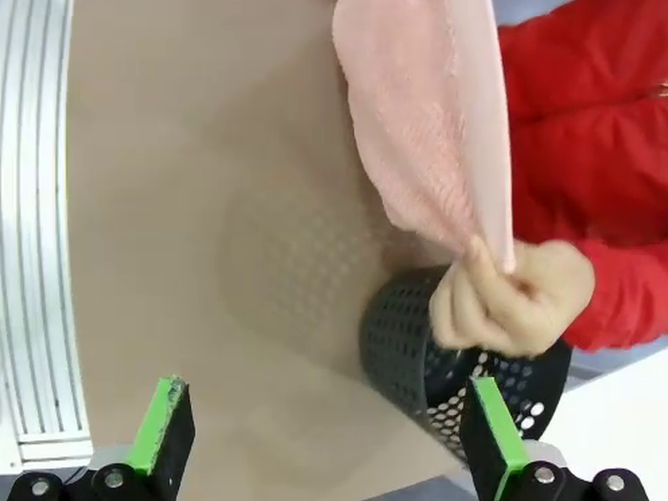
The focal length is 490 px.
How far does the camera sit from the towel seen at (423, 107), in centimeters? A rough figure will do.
34 centimeters
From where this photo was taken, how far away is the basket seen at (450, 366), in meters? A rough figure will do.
0.72 meters
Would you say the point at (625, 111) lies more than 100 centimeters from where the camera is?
nope
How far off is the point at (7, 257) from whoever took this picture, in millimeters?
593 millimeters
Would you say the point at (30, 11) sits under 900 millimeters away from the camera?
yep
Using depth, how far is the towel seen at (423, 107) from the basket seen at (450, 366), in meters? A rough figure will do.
0.48 meters
